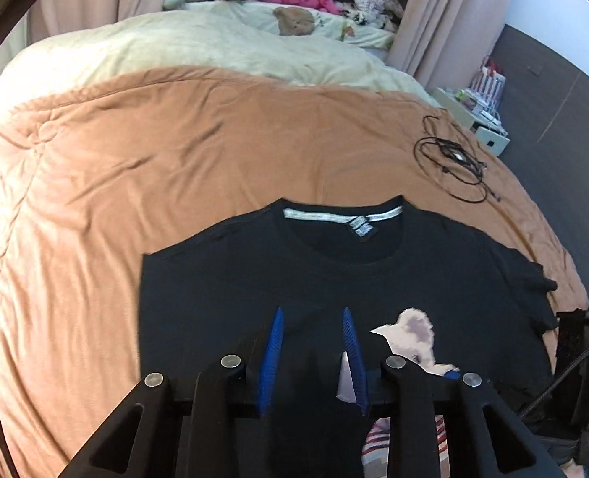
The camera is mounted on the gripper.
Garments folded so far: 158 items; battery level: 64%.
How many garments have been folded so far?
158 items
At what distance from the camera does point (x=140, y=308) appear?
0.213 meters
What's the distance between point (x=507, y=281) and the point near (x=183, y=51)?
0.756 meters
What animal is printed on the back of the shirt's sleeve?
The animal print is on the shirt's front, not a sleeve.
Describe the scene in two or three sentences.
A dark shirt with a pale animal print lies on a bed with an orange-tan cover, and a gripper reaches in from the bottom of the view. A coiled cable rests on the bed to the right. Pale bedding, soft toys and curtains are visible at the back.
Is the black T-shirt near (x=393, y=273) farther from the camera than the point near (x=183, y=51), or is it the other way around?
the point near (x=183, y=51)
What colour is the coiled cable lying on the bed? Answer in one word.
Black
